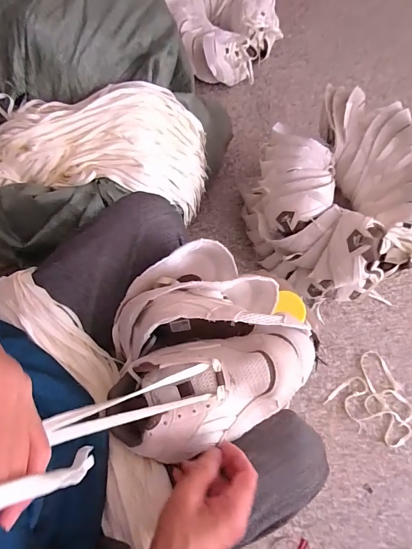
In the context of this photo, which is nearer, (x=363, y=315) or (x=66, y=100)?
(x=66, y=100)

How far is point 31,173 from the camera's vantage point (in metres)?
0.64

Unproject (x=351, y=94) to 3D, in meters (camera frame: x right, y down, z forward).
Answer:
(0.300, -0.375, 0.812)

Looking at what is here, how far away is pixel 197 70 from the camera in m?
1.17

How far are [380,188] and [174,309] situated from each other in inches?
23.31

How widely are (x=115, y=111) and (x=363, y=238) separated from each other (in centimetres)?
52.4

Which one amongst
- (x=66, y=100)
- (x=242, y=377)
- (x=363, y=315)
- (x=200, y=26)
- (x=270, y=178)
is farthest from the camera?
(x=200, y=26)

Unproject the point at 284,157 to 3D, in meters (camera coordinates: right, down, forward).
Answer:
(0.159, -0.243, 0.784)

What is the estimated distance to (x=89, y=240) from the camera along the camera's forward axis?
438 mm

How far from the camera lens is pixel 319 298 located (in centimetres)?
85.3

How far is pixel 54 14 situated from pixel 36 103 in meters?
0.14

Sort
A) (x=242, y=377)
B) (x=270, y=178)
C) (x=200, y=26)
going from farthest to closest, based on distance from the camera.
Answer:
(x=200, y=26)
(x=270, y=178)
(x=242, y=377)

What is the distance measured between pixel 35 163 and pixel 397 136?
2.408 ft

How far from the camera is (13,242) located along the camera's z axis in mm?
579

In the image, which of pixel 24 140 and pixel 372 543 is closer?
pixel 24 140

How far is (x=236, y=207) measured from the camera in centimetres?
102.5

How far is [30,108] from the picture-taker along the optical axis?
65.1 cm

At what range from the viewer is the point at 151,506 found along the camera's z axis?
33.7 centimetres

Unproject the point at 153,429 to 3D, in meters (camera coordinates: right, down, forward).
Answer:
(-0.059, 0.169, 0.347)

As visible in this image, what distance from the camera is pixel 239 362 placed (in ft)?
1.22

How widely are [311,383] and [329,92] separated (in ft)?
2.24

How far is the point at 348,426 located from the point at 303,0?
1.41 m

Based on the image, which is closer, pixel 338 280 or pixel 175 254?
pixel 175 254
